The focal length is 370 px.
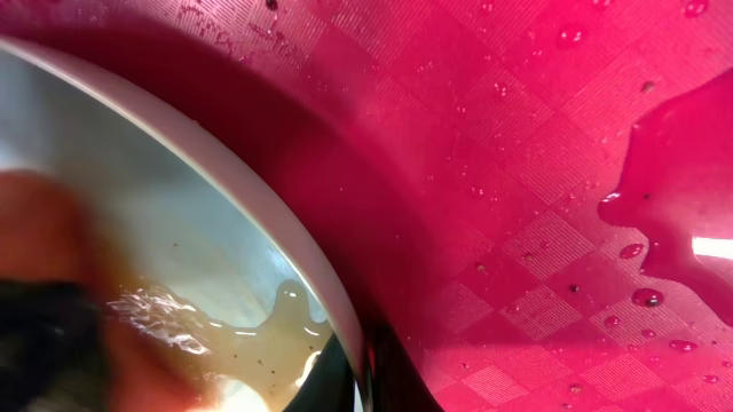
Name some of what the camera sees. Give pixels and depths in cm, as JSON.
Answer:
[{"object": "puddle", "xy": [676, 218], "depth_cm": 6.3}, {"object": "wet tray", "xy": [550, 172], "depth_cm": 6.5}]

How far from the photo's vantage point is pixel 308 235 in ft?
0.284

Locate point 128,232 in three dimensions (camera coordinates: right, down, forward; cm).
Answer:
(-6.5, 0.8, 10.3)

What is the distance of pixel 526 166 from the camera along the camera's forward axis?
2.60 inches

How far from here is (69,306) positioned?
116 mm

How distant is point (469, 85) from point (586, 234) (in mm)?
36

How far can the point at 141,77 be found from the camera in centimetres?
7.8

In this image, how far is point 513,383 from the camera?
3.70 inches

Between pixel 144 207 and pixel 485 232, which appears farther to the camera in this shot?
pixel 144 207

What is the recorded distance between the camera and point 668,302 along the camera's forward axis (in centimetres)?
7.1

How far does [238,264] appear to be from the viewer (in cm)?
9.6

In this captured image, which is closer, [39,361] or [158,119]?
[158,119]

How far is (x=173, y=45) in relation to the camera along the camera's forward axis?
0.238 feet

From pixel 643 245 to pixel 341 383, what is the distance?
60mm

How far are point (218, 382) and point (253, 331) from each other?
38 millimetres

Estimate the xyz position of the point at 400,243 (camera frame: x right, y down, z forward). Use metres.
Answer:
(0.008, 0.008, 0.082)

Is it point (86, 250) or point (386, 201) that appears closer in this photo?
point (386, 201)

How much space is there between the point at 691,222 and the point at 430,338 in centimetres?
5.9
